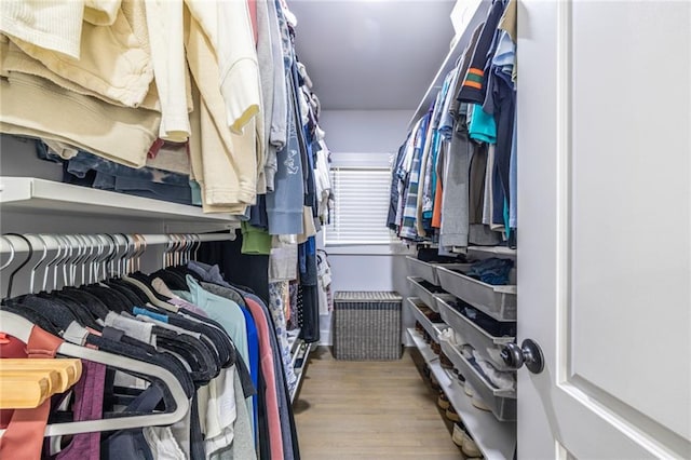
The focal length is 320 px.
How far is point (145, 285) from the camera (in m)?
0.803
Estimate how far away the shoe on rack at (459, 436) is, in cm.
162.4
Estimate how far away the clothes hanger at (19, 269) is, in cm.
50.2
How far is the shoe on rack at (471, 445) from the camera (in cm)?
153.0
